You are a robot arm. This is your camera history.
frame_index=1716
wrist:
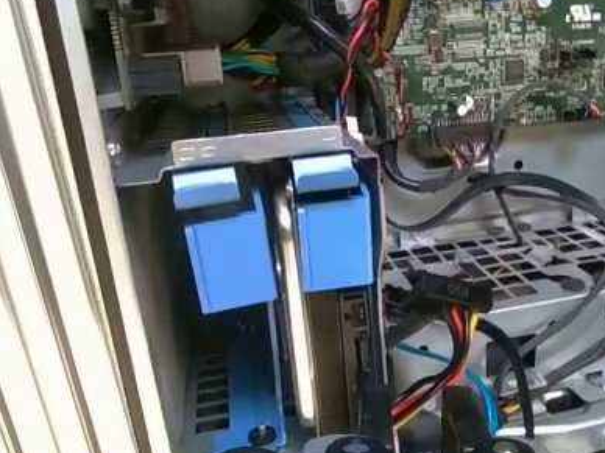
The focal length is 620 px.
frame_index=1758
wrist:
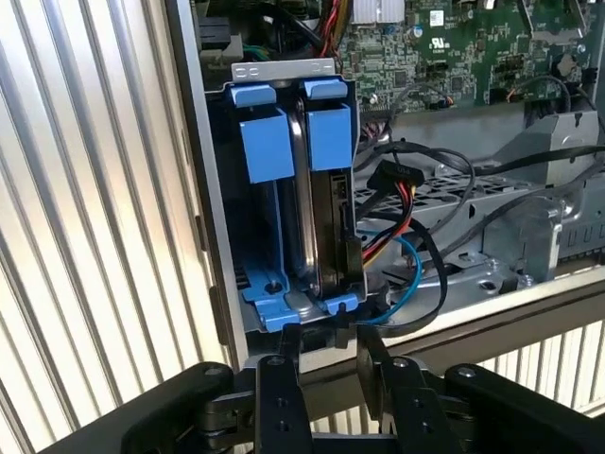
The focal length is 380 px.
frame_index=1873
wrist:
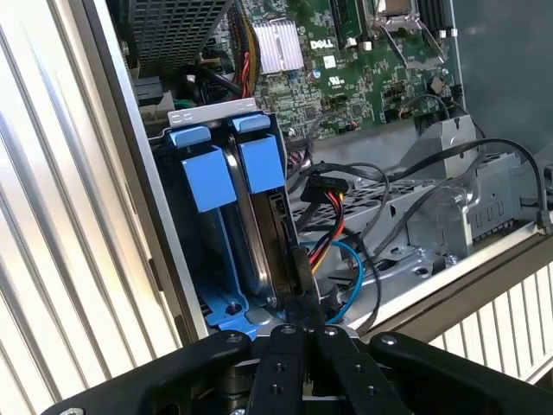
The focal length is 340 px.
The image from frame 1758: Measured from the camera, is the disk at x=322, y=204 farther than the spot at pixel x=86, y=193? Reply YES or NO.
NO
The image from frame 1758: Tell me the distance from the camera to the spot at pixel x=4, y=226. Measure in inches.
Close to 11.1 in.
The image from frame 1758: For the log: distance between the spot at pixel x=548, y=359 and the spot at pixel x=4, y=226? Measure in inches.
I'd say 25.6 in.
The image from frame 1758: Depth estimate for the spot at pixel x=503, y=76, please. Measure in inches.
13.6 in.
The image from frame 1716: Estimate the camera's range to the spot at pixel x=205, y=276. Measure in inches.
Somewhere near 6.8 in.
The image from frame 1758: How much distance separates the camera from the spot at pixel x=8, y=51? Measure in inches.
It's about 10.0 in away.
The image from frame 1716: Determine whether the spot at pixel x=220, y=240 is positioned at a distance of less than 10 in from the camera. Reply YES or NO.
YES
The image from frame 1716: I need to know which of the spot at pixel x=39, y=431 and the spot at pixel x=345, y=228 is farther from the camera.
That's the spot at pixel x=39, y=431.
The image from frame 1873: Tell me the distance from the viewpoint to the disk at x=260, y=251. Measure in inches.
It's 7.3 in away.
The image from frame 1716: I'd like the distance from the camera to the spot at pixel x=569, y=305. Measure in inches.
About 10.3 in from the camera.
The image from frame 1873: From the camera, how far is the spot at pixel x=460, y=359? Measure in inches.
That's 3.8 in.
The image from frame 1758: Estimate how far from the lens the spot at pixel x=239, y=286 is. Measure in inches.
8.8 in from the camera.
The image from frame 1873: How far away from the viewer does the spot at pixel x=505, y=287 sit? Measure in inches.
10.0 in, roughly.
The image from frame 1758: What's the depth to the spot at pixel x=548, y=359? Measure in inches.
That's 20.6 in.
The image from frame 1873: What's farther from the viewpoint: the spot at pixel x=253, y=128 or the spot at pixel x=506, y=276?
It would be the spot at pixel x=506, y=276.
